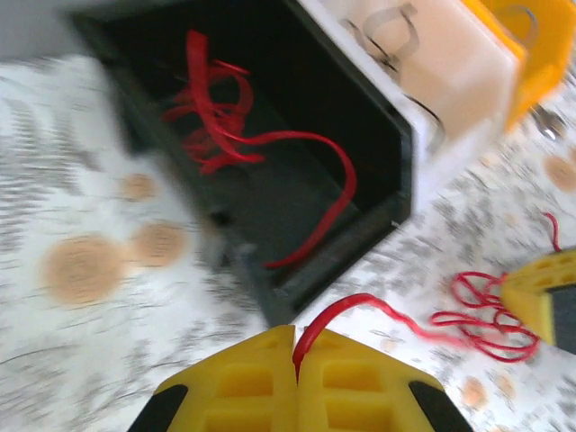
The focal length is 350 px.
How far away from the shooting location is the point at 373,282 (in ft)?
0.784

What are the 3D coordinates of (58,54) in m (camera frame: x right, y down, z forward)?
(-0.157, -0.109, 0.234)

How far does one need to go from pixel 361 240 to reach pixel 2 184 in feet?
0.687

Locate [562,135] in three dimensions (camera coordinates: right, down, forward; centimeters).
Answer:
(27.8, -8.3, 35.5)

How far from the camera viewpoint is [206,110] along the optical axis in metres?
0.242

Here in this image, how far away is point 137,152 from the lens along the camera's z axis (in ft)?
0.720

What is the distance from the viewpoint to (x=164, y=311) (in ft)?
0.648

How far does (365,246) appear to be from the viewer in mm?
209

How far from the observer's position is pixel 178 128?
23.8 cm

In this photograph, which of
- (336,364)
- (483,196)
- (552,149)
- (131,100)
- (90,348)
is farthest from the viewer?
(552,149)

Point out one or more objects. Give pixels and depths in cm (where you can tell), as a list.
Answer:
- red cable (361, 299)
- black bin (378, 118): 19.4 cm

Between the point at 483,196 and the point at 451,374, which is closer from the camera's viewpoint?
the point at 451,374

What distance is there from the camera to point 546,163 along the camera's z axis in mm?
334

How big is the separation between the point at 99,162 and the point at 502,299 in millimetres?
272

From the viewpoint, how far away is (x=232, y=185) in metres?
0.234

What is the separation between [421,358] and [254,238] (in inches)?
5.30

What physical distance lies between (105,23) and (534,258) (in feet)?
1.105

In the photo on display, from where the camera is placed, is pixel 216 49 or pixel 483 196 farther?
pixel 483 196
